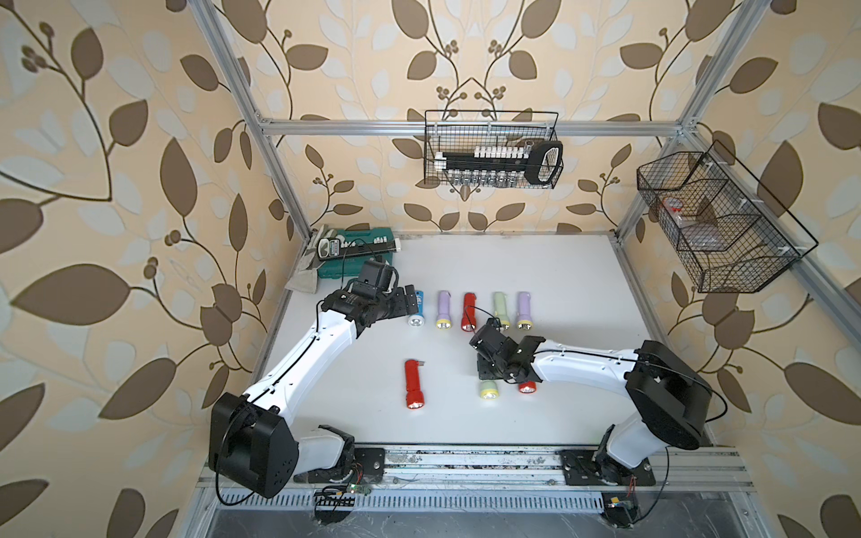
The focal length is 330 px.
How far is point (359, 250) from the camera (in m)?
1.086
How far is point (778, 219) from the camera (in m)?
0.678
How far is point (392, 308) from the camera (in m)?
0.728
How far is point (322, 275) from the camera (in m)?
1.073
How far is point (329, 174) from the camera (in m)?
1.077
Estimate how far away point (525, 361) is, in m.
0.613
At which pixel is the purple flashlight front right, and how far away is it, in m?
(524, 322), 0.961 m
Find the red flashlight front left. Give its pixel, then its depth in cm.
(415, 398), 82.4 cm
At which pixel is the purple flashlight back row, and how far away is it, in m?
(444, 322), 0.968 m
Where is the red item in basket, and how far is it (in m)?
(674, 206), 0.816 m
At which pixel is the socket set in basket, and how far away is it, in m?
(540, 162), 0.848 m
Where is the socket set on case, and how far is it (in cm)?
(326, 249), 109.6 cm
